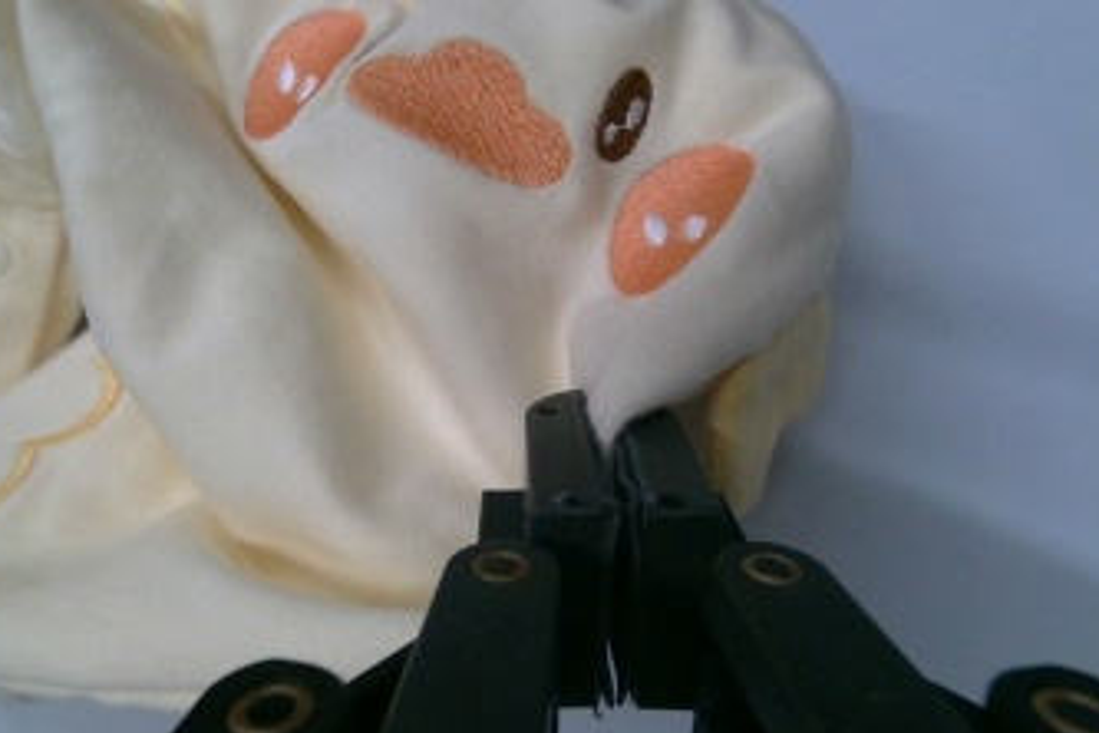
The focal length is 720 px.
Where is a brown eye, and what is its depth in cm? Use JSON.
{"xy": [622, 113], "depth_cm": 10.7}
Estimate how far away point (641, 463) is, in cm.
8.5
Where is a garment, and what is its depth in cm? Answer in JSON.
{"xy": [321, 368], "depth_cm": 13.5}
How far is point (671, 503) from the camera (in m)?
0.078
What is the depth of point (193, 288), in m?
0.151
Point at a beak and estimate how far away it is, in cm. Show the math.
Position in the image: (463, 110)
Opposite edges: (445, 148), (494, 51)
Apparent size = sqrt((494 - 445)^2 + (148 - 51)^2) = 109 px
True size ≈ 1.7 cm
Distance from the camera = focal length * true size / apparent size = 720 * 1.7 / 109 = 11.2 cm
